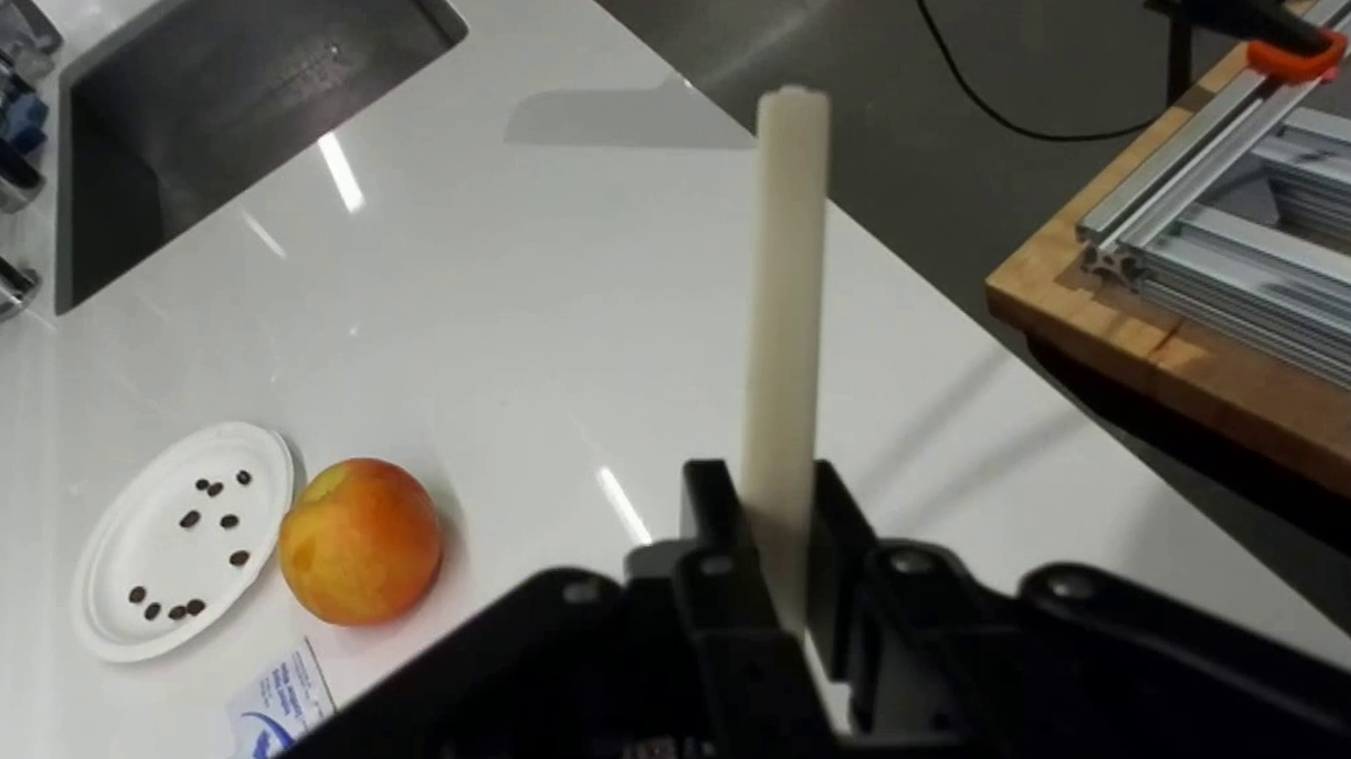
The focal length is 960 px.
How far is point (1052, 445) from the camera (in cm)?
37.5
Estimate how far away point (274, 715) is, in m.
0.463
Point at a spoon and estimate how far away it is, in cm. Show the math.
Location: (787, 319)
Opposite edges: (747, 348), (820, 352)
Size in the image = sqrt((820 - 747)^2 + (352 - 348)^2) = 73 px
Real size ≈ 1.1 cm
Distance = focal length * real size / size in the image = 960 * 1.1 / 73 = 14.5 cm
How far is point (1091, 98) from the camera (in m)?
1.792
